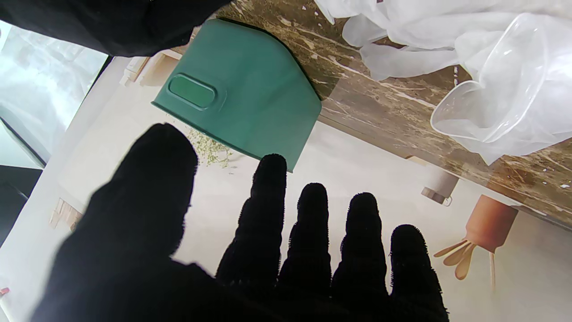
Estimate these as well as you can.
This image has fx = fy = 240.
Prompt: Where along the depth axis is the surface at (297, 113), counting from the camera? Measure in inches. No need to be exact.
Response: 15

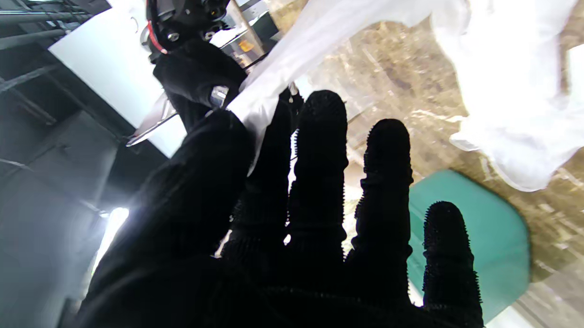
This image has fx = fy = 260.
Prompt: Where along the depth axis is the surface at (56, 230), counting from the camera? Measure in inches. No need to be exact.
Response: 97

